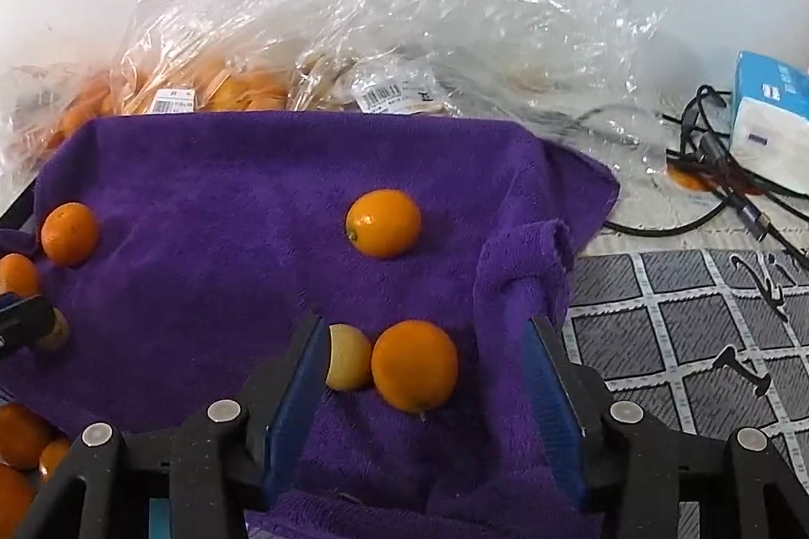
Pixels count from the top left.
Between the towel and the smaller round fruit @ column 349, row 371, which is nearer the lens? The smaller round fruit
Measure the width of the orange @ column 414, row 354 from the image. 0.030 meters
the depth at the orange @ column 414, row 354? 0.144 meters
